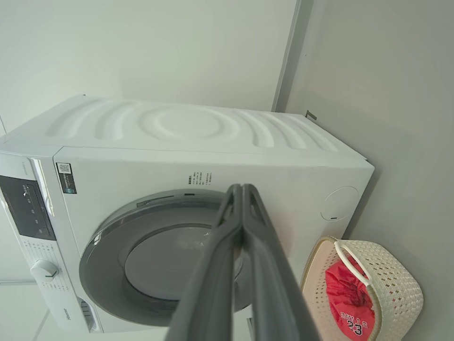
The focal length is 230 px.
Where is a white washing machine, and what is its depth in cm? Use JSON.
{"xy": [115, 171], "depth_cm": 43.8}
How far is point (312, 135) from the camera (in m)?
0.659
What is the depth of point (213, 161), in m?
0.460
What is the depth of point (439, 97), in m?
0.393
